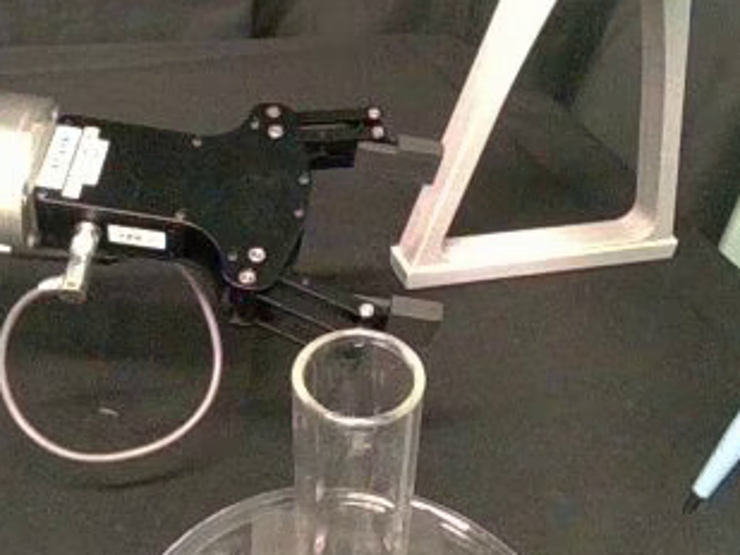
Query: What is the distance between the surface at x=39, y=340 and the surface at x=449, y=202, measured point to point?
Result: ~0.212 meters.
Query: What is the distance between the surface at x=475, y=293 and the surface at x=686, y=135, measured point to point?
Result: ~0.481 meters.
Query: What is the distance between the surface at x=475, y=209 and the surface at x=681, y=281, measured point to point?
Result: ~0.124 meters.
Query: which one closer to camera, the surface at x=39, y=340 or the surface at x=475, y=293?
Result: The surface at x=39, y=340.
